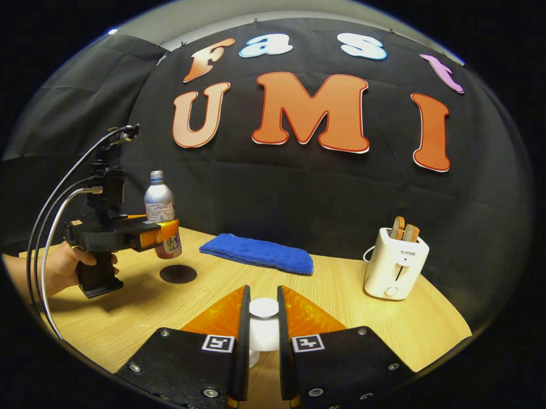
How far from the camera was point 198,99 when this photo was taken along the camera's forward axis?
630mm

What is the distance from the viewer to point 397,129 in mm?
420

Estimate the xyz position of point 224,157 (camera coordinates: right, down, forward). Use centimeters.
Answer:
(-18.2, -20.6, 65.3)

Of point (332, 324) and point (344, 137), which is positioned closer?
point (332, 324)

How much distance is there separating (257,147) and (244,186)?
16.7 cm

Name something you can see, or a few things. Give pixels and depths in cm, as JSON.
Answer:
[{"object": "wooden table", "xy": [351, 301], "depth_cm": 35.2}, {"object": "folded blue cloth", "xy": [257, 254], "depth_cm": 56.0}, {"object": "white teacup lid", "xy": [264, 309], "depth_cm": 11.3}, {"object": "white toaster", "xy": [396, 264], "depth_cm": 31.3}, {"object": "bottle", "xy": [161, 218], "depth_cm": 26.7}, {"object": "black coaster", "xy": [178, 274], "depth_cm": 40.4}]

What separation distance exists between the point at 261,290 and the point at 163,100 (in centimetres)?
107.6

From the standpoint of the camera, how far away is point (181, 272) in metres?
0.42

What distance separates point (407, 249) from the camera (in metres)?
0.30

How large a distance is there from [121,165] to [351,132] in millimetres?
1103

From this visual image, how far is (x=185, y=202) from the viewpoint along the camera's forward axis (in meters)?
0.78

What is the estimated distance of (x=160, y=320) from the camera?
219 mm

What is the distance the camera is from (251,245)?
628mm

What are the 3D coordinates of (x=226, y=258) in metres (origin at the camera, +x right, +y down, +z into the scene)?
(-0.150, 0.197, 0.551)

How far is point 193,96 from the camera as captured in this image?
2.084 feet

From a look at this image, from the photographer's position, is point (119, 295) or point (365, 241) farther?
point (365, 241)

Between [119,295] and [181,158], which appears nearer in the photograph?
[119,295]

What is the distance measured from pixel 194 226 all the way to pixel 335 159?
68.1 centimetres
